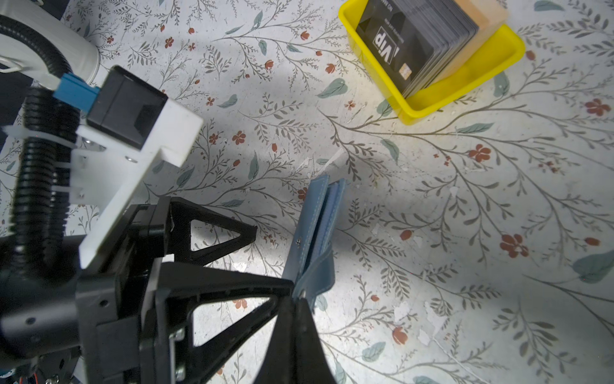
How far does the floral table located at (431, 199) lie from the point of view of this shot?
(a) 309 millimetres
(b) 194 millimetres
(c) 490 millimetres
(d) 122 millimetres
b
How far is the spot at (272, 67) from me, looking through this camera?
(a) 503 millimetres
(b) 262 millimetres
b
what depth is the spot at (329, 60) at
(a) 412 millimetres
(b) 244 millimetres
b
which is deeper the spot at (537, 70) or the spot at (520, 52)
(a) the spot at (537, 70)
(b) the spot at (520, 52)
a
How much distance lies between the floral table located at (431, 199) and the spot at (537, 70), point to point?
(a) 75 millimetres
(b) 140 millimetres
b
